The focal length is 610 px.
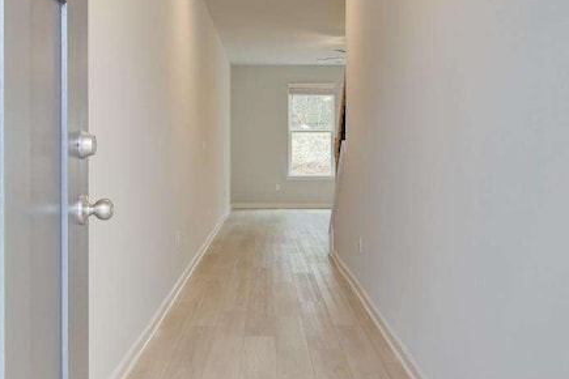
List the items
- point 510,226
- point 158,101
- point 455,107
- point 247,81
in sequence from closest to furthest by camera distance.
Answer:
point 510,226 < point 455,107 < point 158,101 < point 247,81

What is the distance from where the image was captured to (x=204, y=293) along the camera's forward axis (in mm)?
4290

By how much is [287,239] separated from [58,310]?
6067mm

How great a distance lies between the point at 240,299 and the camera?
161 inches

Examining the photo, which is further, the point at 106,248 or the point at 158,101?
the point at 158,101

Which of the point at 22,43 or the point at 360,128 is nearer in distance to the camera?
the point at 22,43

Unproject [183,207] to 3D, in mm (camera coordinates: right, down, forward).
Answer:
(-783, 135, 4729)

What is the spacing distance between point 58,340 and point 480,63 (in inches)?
54.7

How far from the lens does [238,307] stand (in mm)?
3892

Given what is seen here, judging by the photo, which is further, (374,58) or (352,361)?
(374,58)

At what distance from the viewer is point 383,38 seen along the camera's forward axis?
3.33m

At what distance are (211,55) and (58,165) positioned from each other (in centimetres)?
629

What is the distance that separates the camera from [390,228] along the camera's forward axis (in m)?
3.17

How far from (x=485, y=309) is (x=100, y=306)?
136 centimetres

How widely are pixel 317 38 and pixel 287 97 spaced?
9.44 ft

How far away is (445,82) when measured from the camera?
2169 mm

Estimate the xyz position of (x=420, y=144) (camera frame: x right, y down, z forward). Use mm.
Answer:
(565, -188, 2529)

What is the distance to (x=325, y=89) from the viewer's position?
36.7ft

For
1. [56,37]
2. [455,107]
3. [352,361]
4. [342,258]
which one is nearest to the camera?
[56,37]

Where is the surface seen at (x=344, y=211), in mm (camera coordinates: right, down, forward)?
(500, 177, 5090)

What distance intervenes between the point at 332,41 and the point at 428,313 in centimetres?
663

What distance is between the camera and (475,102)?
1855 millimetres

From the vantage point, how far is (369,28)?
12.5 feet
